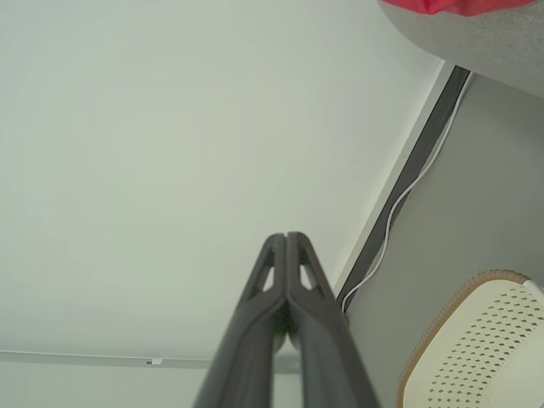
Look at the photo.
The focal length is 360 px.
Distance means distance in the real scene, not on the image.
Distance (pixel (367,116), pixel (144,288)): 57.5 cm
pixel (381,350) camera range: 70.7 cm
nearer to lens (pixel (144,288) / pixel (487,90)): Pixel (487,90)
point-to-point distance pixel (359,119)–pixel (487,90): 20.5 cm
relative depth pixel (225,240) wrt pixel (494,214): 24.4 cm
